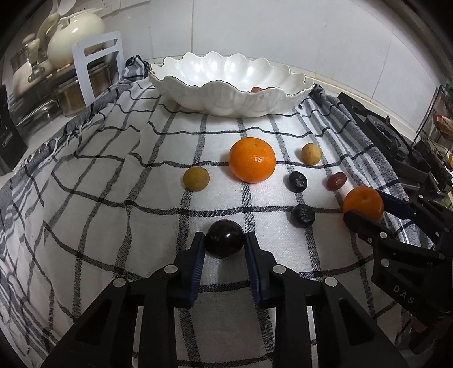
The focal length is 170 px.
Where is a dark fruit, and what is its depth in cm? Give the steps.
Position in the image: (225, 238)
Opposite edges: (212, 255), (236, 223)
Size in the image = √((236 − 212)² + (255 − 223)²) = 40 px
Physical size ≈ 2.8 cm
Distance = focal length × physical size / size in the image = 170 × 2.8 / 40 = 11.9 cm
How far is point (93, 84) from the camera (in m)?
0.24
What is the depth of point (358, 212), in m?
0.12
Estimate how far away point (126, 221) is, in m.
0.13
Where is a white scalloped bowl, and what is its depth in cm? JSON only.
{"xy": [213, 83], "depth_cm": 15.7}
